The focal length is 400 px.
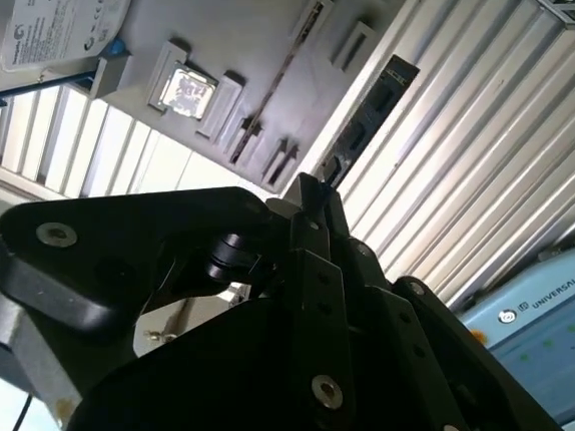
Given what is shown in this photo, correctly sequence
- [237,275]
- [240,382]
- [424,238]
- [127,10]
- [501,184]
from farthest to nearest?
[424,238], [501,184], [127,10], [237,275], [240,382]

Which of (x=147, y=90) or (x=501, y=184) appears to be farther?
(x=501, y=184)

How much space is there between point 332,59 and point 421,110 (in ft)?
0.279

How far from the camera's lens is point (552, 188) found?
1.125 feet

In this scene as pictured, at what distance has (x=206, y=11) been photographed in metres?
0.288

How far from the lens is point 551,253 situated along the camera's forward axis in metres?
0.361

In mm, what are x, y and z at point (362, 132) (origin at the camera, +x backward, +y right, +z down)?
(-139, 26, -29)

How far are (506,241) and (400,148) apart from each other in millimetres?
145

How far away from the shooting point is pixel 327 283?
0.091 metres

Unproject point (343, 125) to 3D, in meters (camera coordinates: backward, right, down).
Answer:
(-0.326, 0.046, -0.074)

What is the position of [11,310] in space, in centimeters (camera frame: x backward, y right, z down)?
(-6.9, -4.7, 1.6)

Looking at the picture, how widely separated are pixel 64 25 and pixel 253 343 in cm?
23.0

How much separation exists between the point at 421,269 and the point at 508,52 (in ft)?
0.676

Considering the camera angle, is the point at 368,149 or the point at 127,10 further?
the point at 368,149

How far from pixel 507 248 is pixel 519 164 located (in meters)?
0.085

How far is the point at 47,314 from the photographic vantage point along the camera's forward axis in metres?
0.067

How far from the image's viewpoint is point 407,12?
0.936ft

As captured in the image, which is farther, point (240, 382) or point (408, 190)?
point (408, 190)

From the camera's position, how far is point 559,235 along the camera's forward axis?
1.197ft

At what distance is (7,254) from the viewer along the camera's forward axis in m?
0.066

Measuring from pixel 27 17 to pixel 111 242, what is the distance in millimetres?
179

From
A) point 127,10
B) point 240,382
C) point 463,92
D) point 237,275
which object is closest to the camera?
point 240,382

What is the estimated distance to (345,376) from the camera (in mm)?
67
